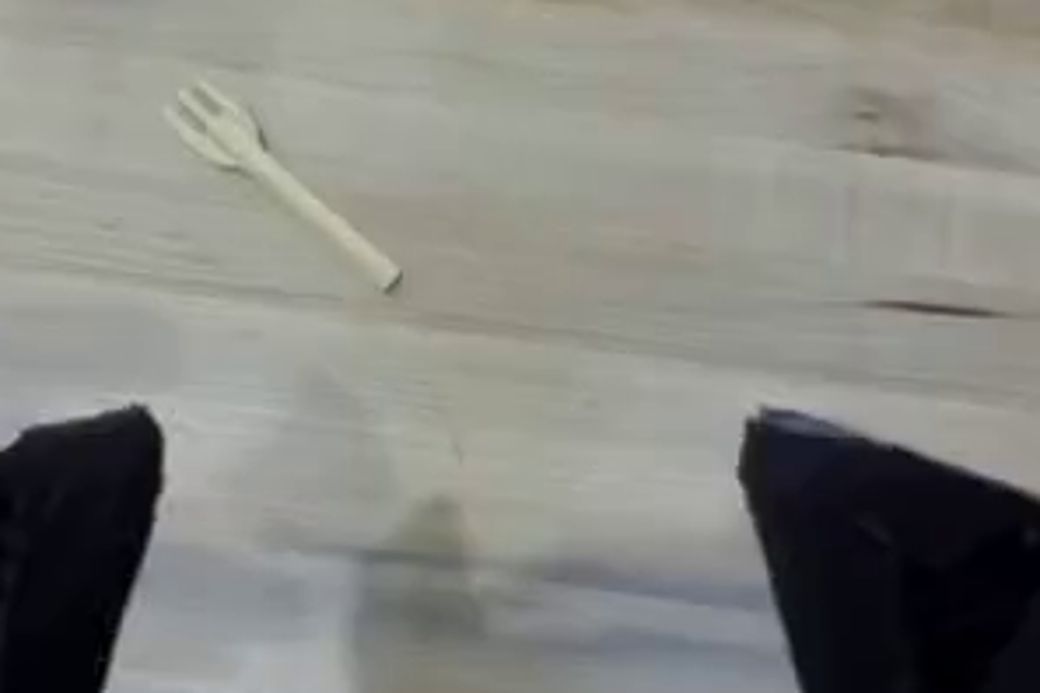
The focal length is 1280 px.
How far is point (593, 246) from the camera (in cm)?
49.3
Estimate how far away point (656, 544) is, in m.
0.47
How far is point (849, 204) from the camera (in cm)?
49.7
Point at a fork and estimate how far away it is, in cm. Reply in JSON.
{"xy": [208, 117], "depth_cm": 49.7}
